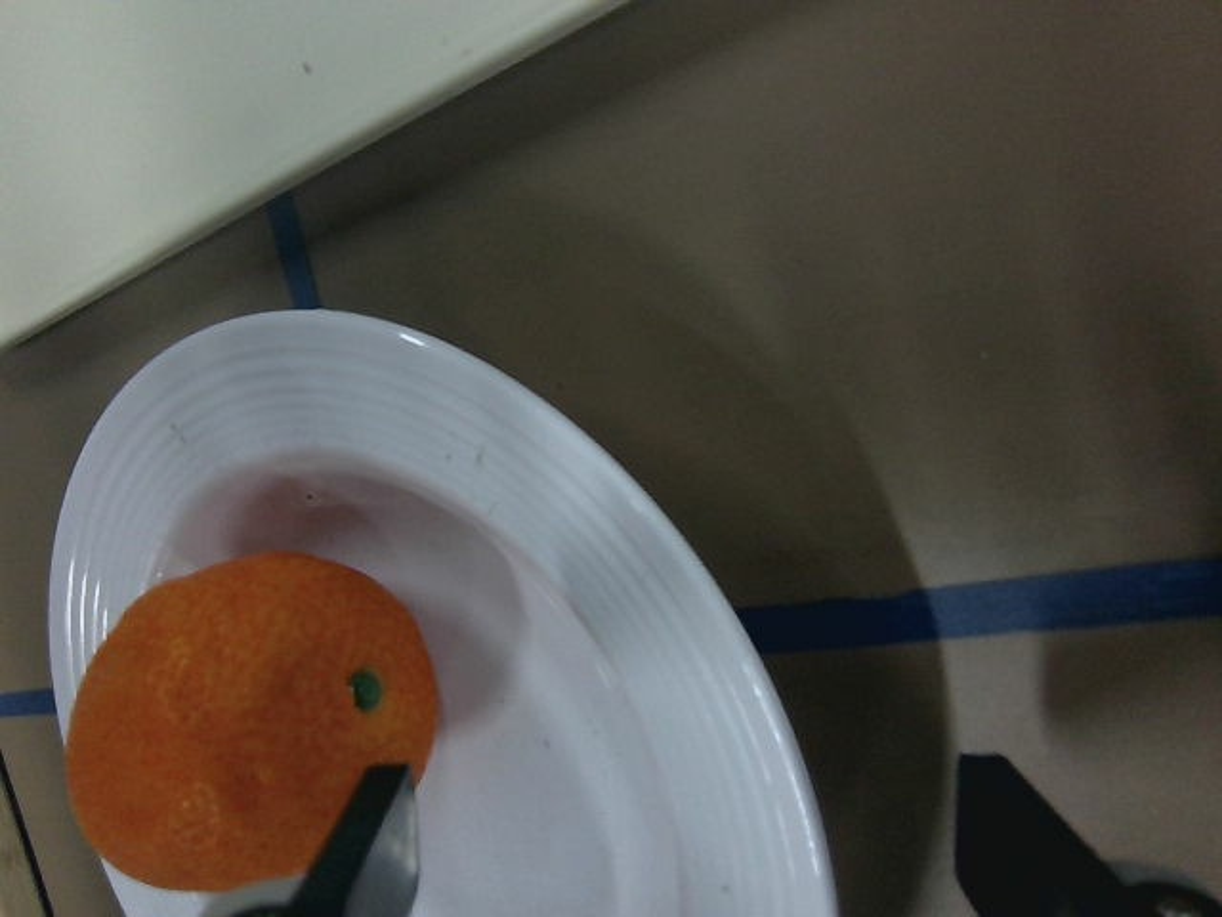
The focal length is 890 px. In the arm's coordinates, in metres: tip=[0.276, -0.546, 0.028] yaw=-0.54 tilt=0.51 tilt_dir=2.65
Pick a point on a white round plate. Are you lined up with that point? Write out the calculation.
White round plate: pixel (617, 774)
Spot straight below the gripper: (687, 771)
Error right in the picture: about -0.026 m
Error up in the picture: about -0.017 m
Picture right, in the arm's axes = (cos(yaw), sin(yaw)) = (cos(-0.54), sin(-0.54)) = (0.858, -0.514)
Picture up, in the arm's axes = (-sin(yaw), cos(yaw)) = (0.514, 0.858)
Move = error right * picture right + error up * picture up = -0.026 * (0.858, -0.514) + (-0.017) * (0.514, 0.858) = (-0.031, -0.001) m
Goal = tip + move = (0.276, -0.546) + (-0.031, -0.001) = (0.245, -0.547) m
Length of the move = sqrt((-0.031)^2 + (-0.001)^2) = 0.031 m
Lined up (within 0.02 m)? 0.031 >= 0.02, so no
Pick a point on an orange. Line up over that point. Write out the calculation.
Orange: pixel (264, 677)
Spot straight below the gripper: (687, 771)
Error right in the picture: about -0.077 m
Error up in the picture: about 0.014 m
Picture right, in the arm's axes = (cos(yaw), sin(yaw)) = (cos(-0.54), sin(-0.54)) = (0.858, -0.514)
Picture up, in the arm's axes = (-sin(yaw), cos(yaw)) = (0.514, 0.858)
Move = error right * picture right + error up * picture up = -0.077 * (0.858, -0.514) + 0.014 * (0.514, 0.858) = (-0.059, 0.052) m
Goal = tip + move = (0.276, -0.546) + (-0.059, 0.052) = (0.217, -0.494) m
Length of the move = sqrt((-0.059)^2 + 0.052^2) = 0.079 m
Already lined up (within 0.02 m)? 0.079 >= 0.02, so no
